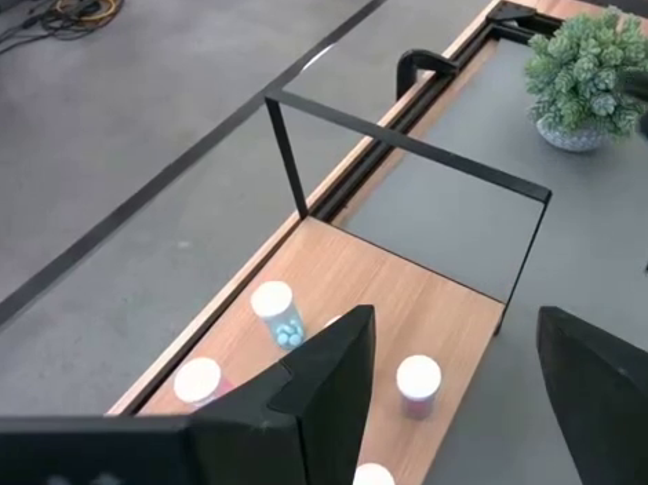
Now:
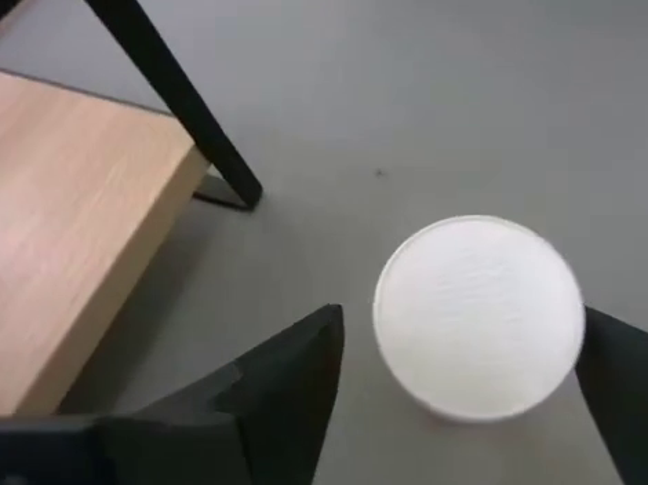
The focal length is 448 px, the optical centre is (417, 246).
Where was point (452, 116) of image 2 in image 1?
[589, 302]
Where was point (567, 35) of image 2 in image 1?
[645, 266]
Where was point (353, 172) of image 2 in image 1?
hidden
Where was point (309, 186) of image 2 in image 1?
[522, 327]
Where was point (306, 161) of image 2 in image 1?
[519, 314]
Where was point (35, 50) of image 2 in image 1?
[371, 226]
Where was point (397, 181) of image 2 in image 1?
hidden
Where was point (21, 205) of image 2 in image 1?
[435, 328]
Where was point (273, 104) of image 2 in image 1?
[499, 279]
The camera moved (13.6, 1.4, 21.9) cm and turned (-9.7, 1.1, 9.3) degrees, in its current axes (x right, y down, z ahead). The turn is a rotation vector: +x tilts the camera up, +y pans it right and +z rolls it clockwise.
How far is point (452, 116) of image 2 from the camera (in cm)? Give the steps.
Same point in image 1: (589, 302)
Lens distortion: small
Without the rotation = (589, 302) rotated by (9.7, -1.1, -9.3) degrees = (580, 198)
Parallax in x = 580 - 452 = 128 px
Pixels from centre = 580 - 417 = 163 px
Depth = (focal length * move right - pixels from centre * move ahead) / parallax = (448 * 13.6 - 163 * 21.9) / 128 = (6092.8 - 3569.7) / 128 = 2523.1 / 128 = 19.7 cm
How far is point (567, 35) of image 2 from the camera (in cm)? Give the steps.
Same point in image 1: (645, 266)
Lens distortion: small
Without the rotation = (645, 266) rotated by (9.7, -1.1, -9.3) degrees = (631, 154)
Parallax in y = 154 - 35 = 119 px
Pixels from centre = 154 - 246 = -92 px
Depth = (focal length * move down - pixels from centre * move ahead) / parallax = (448 * 1.4 - (-92) * 21.9) / 119 = (627.2 - (-2014.8)) / 119 = 2642 / 119 = 22.2 cm
